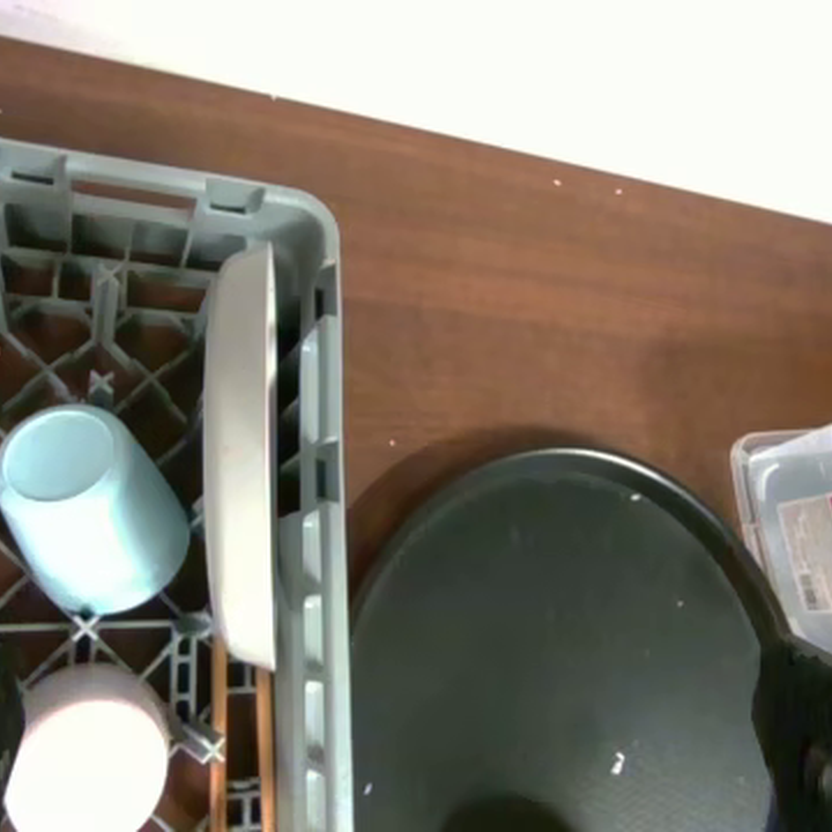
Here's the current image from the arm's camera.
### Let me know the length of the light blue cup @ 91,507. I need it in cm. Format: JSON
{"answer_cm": 9.4}

